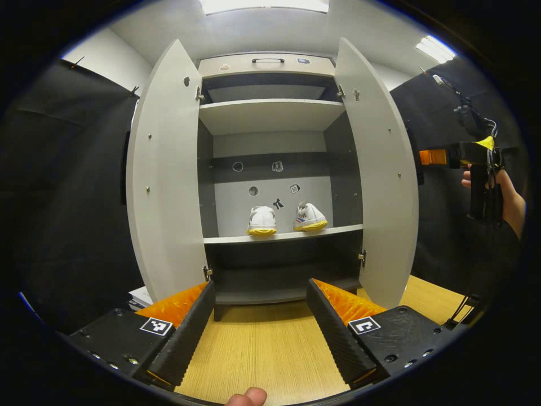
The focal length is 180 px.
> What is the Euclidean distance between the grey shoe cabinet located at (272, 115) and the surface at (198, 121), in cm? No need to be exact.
25 centimeters
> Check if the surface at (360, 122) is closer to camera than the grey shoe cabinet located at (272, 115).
yep
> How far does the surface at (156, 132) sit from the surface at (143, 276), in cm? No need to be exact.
27 centimeters
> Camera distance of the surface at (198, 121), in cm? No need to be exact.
50 centimeters
